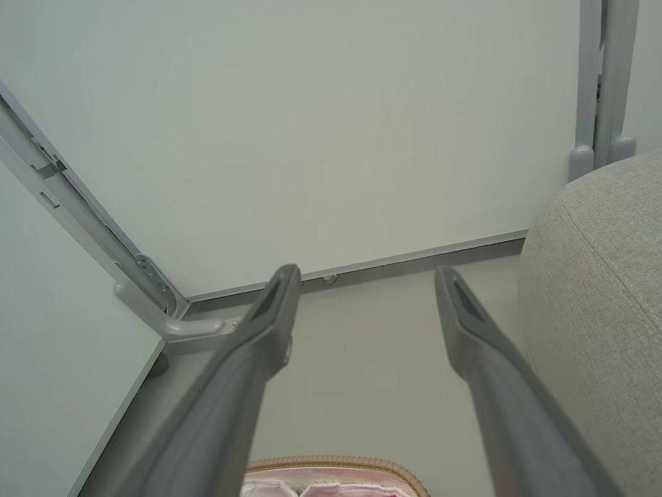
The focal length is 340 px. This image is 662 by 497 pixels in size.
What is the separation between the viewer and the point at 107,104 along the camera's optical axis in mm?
618

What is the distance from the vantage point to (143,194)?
2.394 feet

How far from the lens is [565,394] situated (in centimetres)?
29.2

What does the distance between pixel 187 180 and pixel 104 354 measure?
1.222ft

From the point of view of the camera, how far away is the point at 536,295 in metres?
0.344

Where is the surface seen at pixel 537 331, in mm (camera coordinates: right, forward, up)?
(227, 356, -92)

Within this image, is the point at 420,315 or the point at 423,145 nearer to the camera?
the point at 423,145

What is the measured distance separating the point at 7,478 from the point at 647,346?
788 millimetres

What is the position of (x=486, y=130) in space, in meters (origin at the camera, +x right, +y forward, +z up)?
(0.263, 0.553, 0.199)

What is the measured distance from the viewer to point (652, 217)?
0.246 m

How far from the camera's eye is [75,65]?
0.580 metres

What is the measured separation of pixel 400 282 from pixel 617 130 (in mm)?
492

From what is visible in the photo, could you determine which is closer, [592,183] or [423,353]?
[592,183]

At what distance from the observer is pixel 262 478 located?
16.62 inches

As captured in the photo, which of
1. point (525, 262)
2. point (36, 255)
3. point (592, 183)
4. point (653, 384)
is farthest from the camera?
point (36, 255)

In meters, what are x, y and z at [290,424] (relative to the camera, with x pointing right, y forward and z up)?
(-0.071, 0.610, -0.316)

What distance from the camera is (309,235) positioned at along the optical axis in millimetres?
738

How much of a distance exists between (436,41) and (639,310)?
0.449m

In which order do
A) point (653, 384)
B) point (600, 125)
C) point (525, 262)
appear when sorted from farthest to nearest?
point (600, 125) > point (525, 262) > point (653, 384)

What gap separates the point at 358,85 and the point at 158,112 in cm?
35.9

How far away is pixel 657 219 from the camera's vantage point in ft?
0.798

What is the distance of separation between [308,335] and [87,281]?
1.463ft

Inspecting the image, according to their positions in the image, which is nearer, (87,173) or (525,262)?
(525,262)
